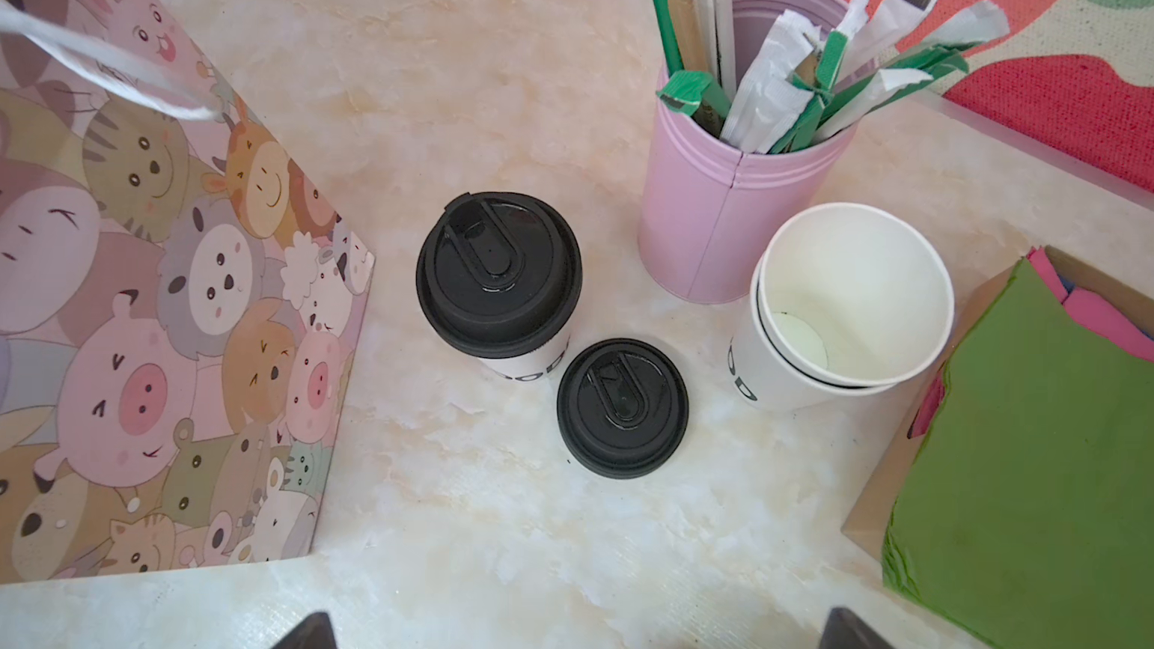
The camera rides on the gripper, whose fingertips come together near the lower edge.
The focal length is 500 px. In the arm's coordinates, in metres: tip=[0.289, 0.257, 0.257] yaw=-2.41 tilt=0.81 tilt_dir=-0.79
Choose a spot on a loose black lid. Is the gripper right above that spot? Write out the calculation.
Loose black lid: at (623, 407)
Where the gripper would land: (589, 570)
Offset right in the image ≈ 0.023 m
Offset up in the image ≈ 0.093 m
Image right, in the arm's axes = (cos(yaw), sin(yaw)) = (cos(-2.41), sin(-2.41)) = (-0.744, -0.668)
Image up, in the arm's axes = (-sin(yaw), cos(yaw)) = (0.668, -0.744)
Move = offset right × image right + offset up × image up = 0.023 × (-0.744, -0.668) + 0.093 × (0.668, -0.744) = (0.045, -0.085) m
Goal = tip + move = (0.289, 0.257) + (0.045, -0.085) = (0.334, 0.172) m
Distance to move = √(0.045² + (-0.085)²) = 0.096 m
Lined up (within 0.02 m)? 0.096 ≥ 0.02, so no
